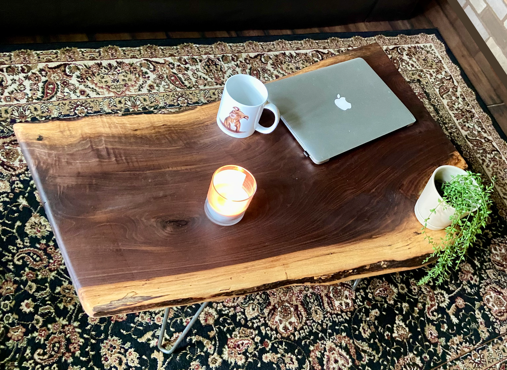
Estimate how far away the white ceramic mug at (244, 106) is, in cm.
97.6
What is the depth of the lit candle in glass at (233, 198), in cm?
86.4
